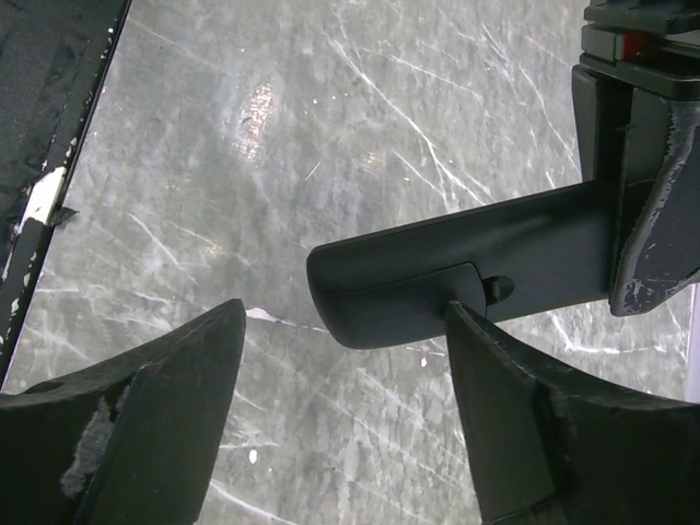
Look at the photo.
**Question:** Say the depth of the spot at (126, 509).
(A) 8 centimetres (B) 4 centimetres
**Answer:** (A) 8 centimetres

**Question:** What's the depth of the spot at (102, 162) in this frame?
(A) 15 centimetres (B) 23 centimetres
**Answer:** (B) 23 centimetres

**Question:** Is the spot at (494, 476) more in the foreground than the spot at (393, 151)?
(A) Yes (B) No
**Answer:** (A) Yes

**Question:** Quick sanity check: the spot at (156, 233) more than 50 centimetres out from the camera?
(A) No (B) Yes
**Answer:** (A) No

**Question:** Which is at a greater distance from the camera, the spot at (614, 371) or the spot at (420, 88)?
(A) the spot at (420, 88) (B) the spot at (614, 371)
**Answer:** (B) the spot at (614, 371)

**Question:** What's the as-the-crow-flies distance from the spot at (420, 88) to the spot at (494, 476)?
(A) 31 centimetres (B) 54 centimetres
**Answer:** (A) 31 centimetres

